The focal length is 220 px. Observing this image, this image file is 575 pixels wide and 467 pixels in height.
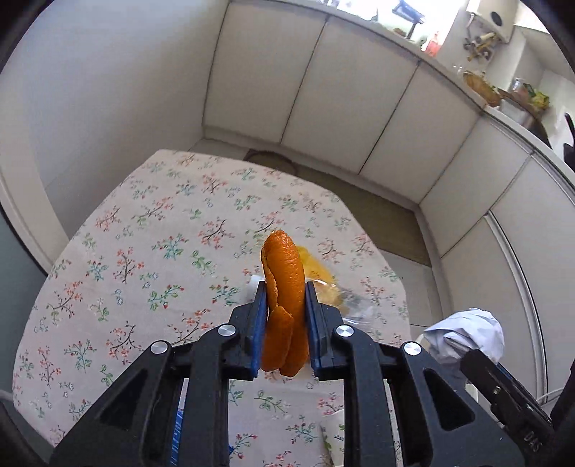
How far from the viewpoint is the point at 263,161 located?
1.00 m

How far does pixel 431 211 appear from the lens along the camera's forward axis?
0.96 m

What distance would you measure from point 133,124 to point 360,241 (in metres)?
0.68

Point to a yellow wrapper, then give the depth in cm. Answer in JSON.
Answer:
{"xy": [314, 264], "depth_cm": 35.9}

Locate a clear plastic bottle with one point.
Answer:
(354, 305)

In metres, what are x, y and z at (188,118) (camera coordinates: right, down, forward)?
(-0.417, -0.492, 0.779)

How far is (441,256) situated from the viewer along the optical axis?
31.97 inches

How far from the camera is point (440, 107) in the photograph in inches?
26.73

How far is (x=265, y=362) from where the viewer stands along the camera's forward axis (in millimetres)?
108

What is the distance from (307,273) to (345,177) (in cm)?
85.3

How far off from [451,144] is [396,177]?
35.7 centimetres

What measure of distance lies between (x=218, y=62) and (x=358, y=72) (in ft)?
1.91

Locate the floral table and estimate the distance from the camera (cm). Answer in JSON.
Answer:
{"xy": [144, 252], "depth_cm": 28.5}

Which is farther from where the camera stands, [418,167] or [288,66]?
[418,167]

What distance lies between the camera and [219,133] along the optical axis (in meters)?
0.99

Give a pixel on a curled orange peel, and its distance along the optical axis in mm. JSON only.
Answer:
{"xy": [284, 266], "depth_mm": 112}

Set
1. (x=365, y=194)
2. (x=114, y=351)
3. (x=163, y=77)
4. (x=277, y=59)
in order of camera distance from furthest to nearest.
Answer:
1. (x=365, y=194)
2. (x=277, y=59)
3. (x=163, y=77)
4. (x=114, y=351)

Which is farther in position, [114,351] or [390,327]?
[390,327]

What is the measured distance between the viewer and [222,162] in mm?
453

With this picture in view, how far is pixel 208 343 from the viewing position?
0.07 metres

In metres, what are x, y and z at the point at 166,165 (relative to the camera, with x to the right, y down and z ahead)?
(-0.263, -0.153, 0.416)
